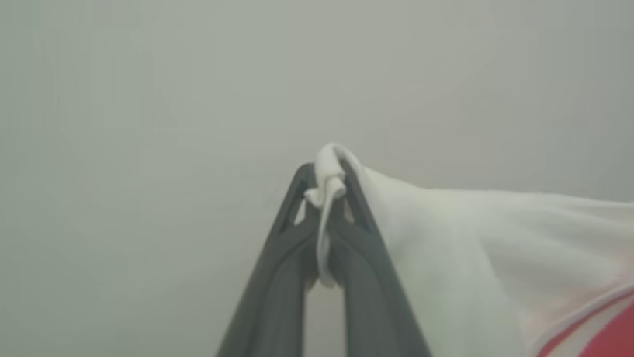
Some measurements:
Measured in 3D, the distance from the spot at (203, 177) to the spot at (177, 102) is 9.9 cm.
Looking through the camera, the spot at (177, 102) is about 44.0 cm away.
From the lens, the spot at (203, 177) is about 48.5 cm away.
